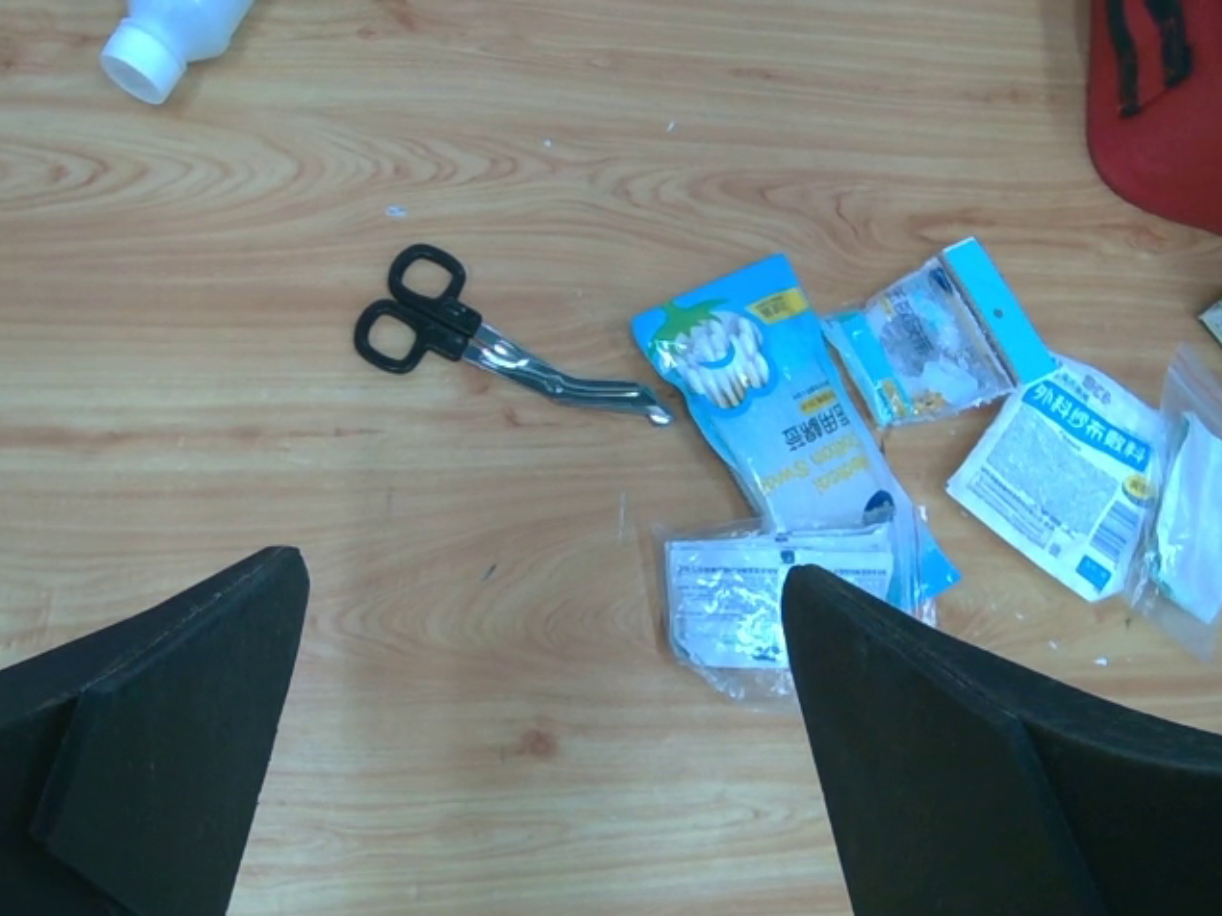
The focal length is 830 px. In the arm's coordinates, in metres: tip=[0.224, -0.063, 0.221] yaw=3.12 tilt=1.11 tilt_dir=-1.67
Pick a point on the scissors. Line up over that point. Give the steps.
Scissors: at (453, 331)
Where the gripper would land: (472, 624)
Offset right in the image ≈ -0.014 m
Offset up in the image ≈ 0.128 m
Image right, in the arm's axes = (cos(yaw), sin(yaw)) = (cos(3.12), sin(3.12)) = (-1.000, 0.022)
Image up, in the arm's axes = (-sin(yaw), cos(yaw)) = (-0.022, -1.000)
Move = offset right * image right + offset up * image up = -0.014 * (-1.000, 0.022) + 0.128 * (-0.022, -1.000) = (0.011, -0.128) m
New position = tip + move = (0.224, -0.063) + (0.011, -0.128) = (0.235, -0.191) m
Length of the move = sqrt(0.011^2 + (-0.128)^2) = 0.128 m
Lined up before the move (within 0.02 m)? 0.128 >= 0.02, so no
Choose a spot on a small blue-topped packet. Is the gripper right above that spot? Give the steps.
Small blue-topped packet: at (940, 347)
Where the gripper would land: (472, 624)
Offset right in the image ≈ 0.217 m
Offset up in the image ≈ 0.133 m
Image right, in the arm's axes = (cos(yaw), sin(yaw)) = (cos(3.12), sin(3.12)) = (-1.000, 0.022)
Image up, in the arm's axes = (-sin(yaw), cos(yaw)) = (-0.022, -1.000)
Move = offset right * image right + offset up * image up = 0.217 * (-1.000, 0.022) + 0.133 * (-0.022, -1.000) = (-0.220, -0.128) m
New position = tip + move = (0.224, -0.063) + (-0.220, -0.128) = (0.004, -0.191) m
Length of the move = sqrt((-0.220)^2 + (-0.128)^2) = 0.255 m
Lined up (within 0.02 m)? 0.255 >= 0.02, so no
